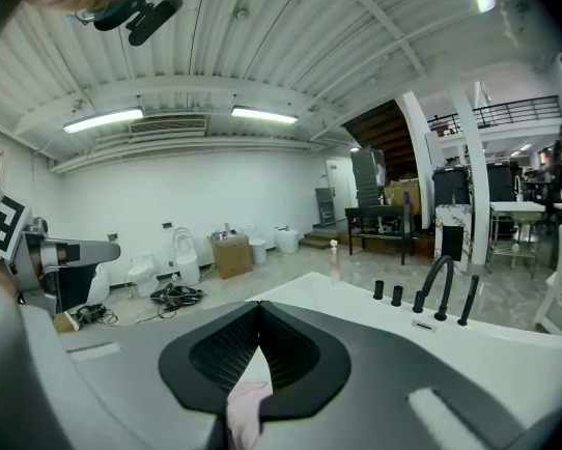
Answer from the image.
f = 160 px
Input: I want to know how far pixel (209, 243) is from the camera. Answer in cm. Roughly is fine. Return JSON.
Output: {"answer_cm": 298}
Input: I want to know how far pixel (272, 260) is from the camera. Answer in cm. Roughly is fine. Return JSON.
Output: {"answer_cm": 309}
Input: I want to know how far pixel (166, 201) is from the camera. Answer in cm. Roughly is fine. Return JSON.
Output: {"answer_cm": 250}
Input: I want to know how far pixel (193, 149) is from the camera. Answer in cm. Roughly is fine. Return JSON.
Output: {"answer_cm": 267}
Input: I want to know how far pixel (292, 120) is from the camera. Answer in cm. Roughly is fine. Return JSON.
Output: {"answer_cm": 244}
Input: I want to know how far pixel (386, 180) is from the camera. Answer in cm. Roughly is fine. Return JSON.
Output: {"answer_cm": 295}
